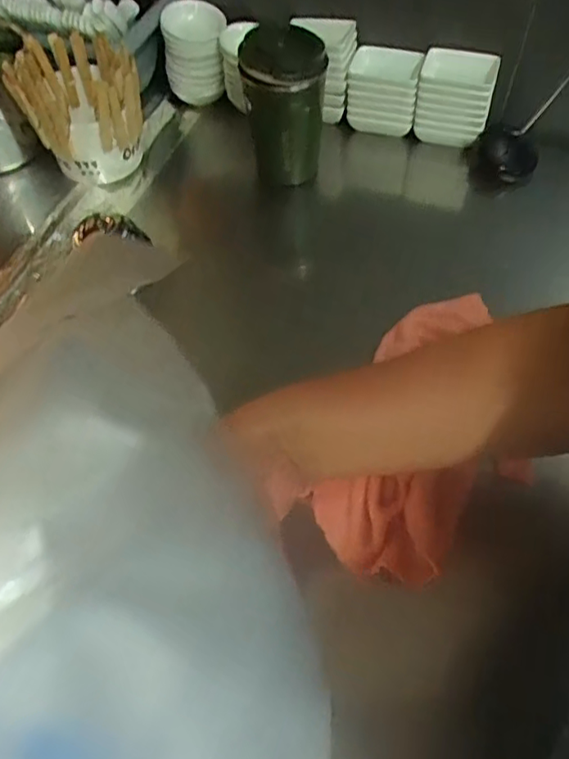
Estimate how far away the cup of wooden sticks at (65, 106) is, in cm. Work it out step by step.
Opposite edges: (105, 36), (105, 183)
Actual size ≈ 16.0 cm
Apparent size = 183 - 36 = 147 px
Focal length ≈ 590 px
Distance from the camera = focal length * actual size / apparent size = 590 * 16.0 / 147 = 64.2 cm
